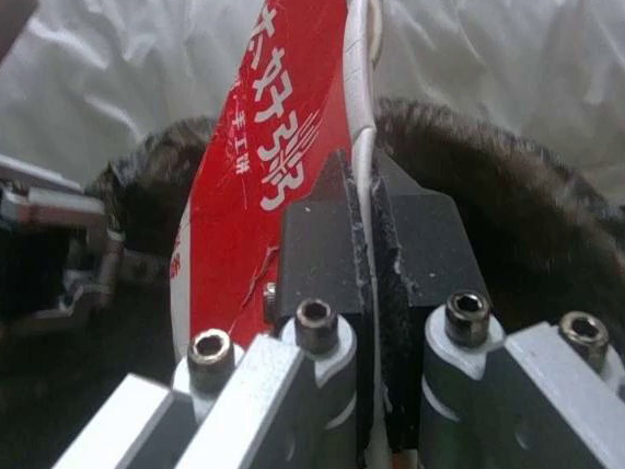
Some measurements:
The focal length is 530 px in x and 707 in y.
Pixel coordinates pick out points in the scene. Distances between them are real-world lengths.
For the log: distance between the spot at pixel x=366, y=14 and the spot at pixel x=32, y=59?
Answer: 35.8 centimeters
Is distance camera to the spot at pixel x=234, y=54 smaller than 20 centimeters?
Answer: no
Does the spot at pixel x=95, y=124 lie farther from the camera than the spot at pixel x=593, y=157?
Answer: no
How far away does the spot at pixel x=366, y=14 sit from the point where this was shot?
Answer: 15.2 centimeters
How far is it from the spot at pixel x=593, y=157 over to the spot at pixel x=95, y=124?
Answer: 48.2 centimeters
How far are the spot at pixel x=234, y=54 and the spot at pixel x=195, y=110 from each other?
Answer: 4.7 centimeters
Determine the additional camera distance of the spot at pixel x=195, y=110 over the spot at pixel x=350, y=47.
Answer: 27.3 centimeters
